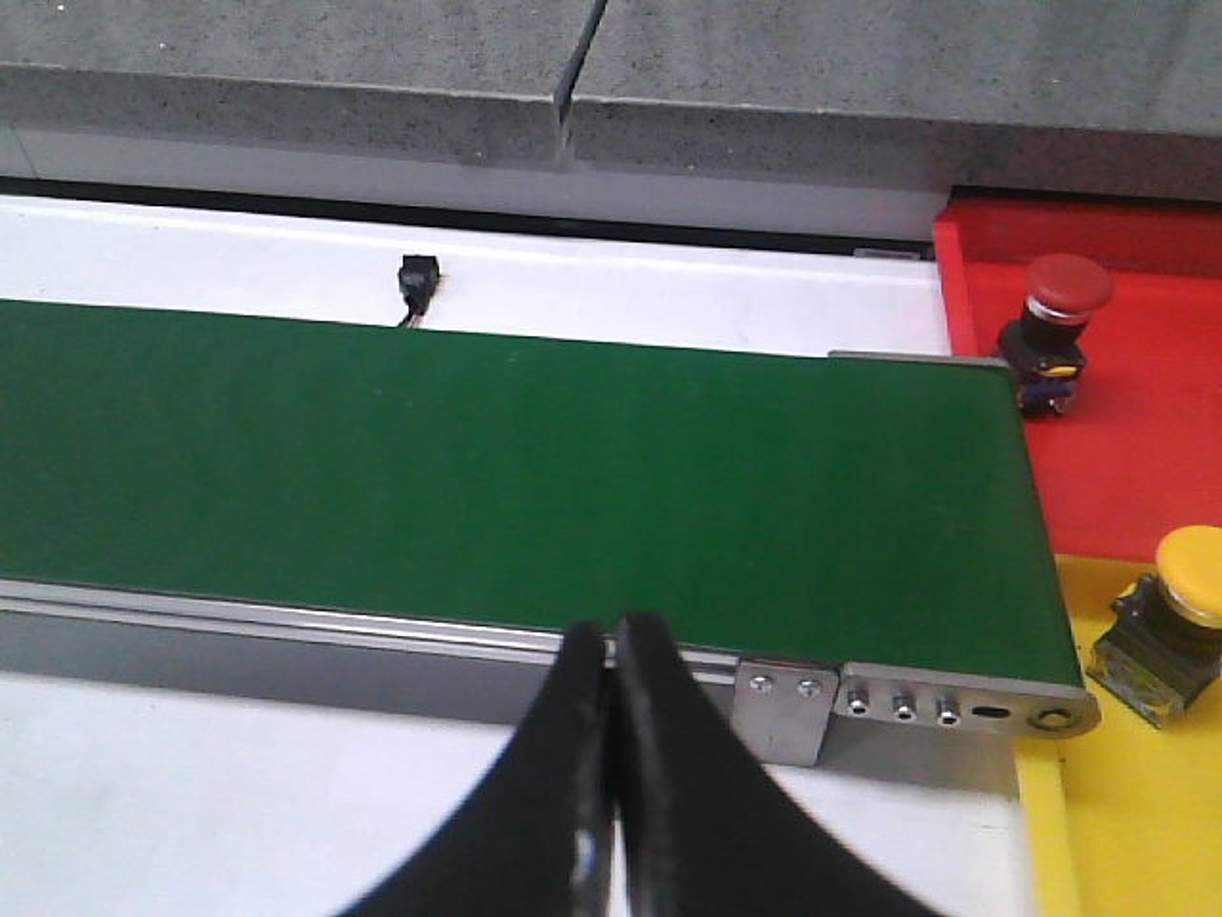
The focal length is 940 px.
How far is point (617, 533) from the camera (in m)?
0.34
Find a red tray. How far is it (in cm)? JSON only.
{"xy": [1131, 463], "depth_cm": 45.0}
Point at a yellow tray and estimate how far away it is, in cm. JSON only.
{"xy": [1121, 801], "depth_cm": 34.1}
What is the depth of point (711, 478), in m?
0.36
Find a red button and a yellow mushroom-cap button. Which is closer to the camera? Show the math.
Red button: pixel (1072, 285), depth ~ 42.3 cm
Yellow mushroom-cap button: pixel (1190, 553), depth ~ 32.4 cm
Depths: 32.4 < 42.3
Answer: yellow mushroom-cap button
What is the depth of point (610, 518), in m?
0.35
